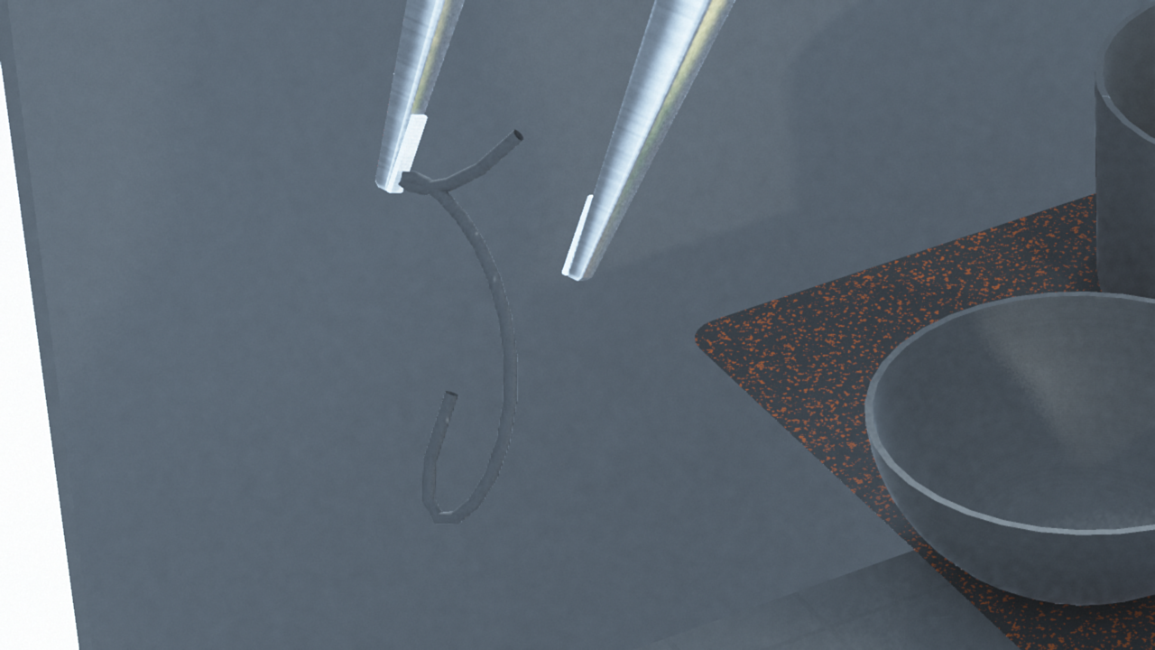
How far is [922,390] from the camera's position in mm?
1697

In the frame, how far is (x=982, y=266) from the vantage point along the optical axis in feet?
6.071

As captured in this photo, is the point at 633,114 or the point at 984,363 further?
the point at 984,363

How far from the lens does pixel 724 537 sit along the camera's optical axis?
2119 mm

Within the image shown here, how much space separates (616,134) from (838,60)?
85.1 cm

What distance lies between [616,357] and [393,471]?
0.118m

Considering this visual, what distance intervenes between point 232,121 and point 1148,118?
38.7 centimetres

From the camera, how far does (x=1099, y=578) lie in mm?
1596

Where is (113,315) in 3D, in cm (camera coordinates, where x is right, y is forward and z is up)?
(-19.9, 188.9, 0.4)

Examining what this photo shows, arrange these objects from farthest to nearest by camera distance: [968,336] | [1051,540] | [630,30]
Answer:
[630,30]
[968,336]
[1051,540]

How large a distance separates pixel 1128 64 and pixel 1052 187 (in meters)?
0.280

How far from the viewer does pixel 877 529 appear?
216.5 cm

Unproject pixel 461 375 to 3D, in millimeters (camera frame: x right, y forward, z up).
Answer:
(-52, 1995, -23)

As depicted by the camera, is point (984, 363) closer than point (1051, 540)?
No

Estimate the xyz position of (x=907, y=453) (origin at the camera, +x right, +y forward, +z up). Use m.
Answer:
(0.126, 1.682, -0.049)

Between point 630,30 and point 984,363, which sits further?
point 630,30

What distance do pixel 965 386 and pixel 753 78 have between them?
32.2 cm

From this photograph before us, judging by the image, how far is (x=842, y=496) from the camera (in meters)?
2.143

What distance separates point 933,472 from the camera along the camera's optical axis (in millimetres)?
1690

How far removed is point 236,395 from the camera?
194.0 cm

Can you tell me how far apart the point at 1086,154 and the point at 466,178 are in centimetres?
95.4

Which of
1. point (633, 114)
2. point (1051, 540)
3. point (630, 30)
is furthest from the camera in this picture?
point (630, 30)

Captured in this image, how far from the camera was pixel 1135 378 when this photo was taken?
1714mm
